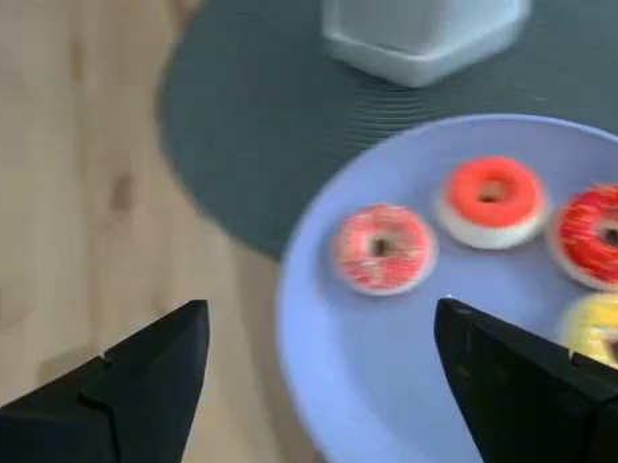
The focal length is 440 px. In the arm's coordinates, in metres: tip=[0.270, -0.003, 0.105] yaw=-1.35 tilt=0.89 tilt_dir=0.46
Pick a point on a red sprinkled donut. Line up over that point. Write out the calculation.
Red sprinkled donut: pixel (614, 237)
Going straight down, the gripper lands at: (376, 394)
Gap right in the picture ≈ 0.112 m
Gap up in the picture ≈ 0.056 m
Picture right, in the arm's axes = (cos(yaw), sin(yaw)) = (cos(-1.35), sin(-1.35)) = (0.219, -0.976)
Picture up, in the arm's axes = (-sin(yaw), cos(yaw)) = (0.976, 0.219)
Move = gap right · picture right + gap up · picture up = 0.112 · (0.219, -0.976) + 0.056 · (0.976, 0.219) = (0.079, -0.097) m
Target = tip + move = (0.270, -0.003) + (0.079, -0.097) = (0.349, -0.100) m
Length of the move = √(0.079² + (-0.097)²) = 0.125 m
Already lined up (within 0.02 m)? 0.125 ≥ 0.02, so no
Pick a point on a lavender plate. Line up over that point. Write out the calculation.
Lavender plate: pixel (414, 390)
Going straight down, the gripper lands at: (376, 394)
Gap right in the picture ≈ 0.018 m
Gap up in the picture ≈ 0.001 m
Picture right, in the arm's axes = (cos(yaw), sin(yaw)) = (cos(-1.35), sin(-1.35)) = (0.219, -0.976)
Picture up, in the arm's axes = (-sin(yaw), cos(yaw)) = (0.976, 0.219)
Move = gap right · picture right + gap up · picture up = 0.018 · (0.219, -0.976) + 0.001 · (0.976, 0.219) = (0.005, -0.017) m
Target = tip + move = (0.270, -0.003) + (0.005, -0.017) = (0.275, -0.020) m
Length of the move = √(0.005² + (-0.017)²) = 0.018 m
Already lined up (within 0.02 m)? 0.018 < 0.02, so yes
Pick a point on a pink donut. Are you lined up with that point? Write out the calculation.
Pink donut: pixel (383, 248)
Going straight down, the gripper lands at: (376, 394)
Gap right in the picture ≈ 0.012 m
Gap up in the picture ≈ 0.068 m
Picture right, in the arm's axes = (cos(yaw), sin(yaw)) = (cos(-1.35), sin(-1.35)) = (0.219, -0.976)
Picture up, in the arm's axes = (-sin(yaw), cos(yaw)) = (0.976, 0.219)
Move = gap right · picture right + gap up · picture up = 0.012 · (0.219, -0.976) + 0.068 · (0.976, 0.219) = (0.069, 0.003) m
Target = tip + move = (0.270, -0.003) + (0.069, 0.003) = (0.339, 0.000) m
Length of the move = √(0.069² + 0.003²) = 0.069 m
Lined up (within 0.02 m)? 0.069 ≥ 0.02, so no
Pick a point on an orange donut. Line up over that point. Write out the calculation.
Orange donut: pixel (494, 201)
Going straight down, the gripper lands at: (376, 394)
Gap right in the picture ≈ 0.067 m
Gap up in the picture ≈ 0.081 m
Picture right, in the arm's axes = (cos(yaw), sin(yaw)) = (cos(-1.35), sin(-1.35)) = (0.219, -0.976)
Picture up, in the arm's axes = (-sin(yaw), cos(yaw)) = (0.976, 0.219)
Move = gap right · picture right + gap up · picture up = 0.067 · (0.219, -0.976) + 0.081 · (0.976, 0.219) = (0.094, -0.048) m
Target = tip + move = (0.270, -0.003) + (0.094, -0.048) = (0.364, -0.051) m
Length of the move = √(0.094² + (-0.048)²) = 0.106 m
Already lined up (within 0.02 m)? 0.106 ≥ 0.02, so no
